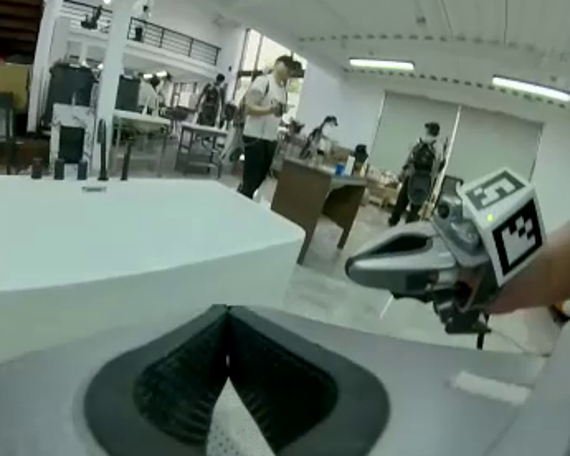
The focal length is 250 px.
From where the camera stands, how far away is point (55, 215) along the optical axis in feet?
1.800

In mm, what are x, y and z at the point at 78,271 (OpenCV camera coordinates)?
(-432, 113, 420)

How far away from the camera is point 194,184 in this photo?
1.299 meters

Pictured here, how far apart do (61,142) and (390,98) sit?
6404 mm

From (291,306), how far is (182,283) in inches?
39.60

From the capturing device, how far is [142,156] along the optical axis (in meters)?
2.883

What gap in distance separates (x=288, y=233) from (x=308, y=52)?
16.132 feet

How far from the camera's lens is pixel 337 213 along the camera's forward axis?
101.13 inches

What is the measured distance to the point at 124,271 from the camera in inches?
19.24

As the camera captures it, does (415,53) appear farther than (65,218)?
Yes

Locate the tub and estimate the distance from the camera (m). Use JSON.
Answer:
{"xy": [45, 258], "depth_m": 0.398}

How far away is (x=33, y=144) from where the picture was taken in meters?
1.773

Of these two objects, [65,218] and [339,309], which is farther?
[339,309]

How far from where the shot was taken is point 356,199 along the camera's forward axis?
7.916 ft

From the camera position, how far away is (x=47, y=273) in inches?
14.56

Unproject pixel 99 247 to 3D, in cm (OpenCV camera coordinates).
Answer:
(-46.3, 6.5, 52.4)

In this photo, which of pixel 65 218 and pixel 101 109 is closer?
pixel 65 218

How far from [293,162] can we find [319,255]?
0.895 meters
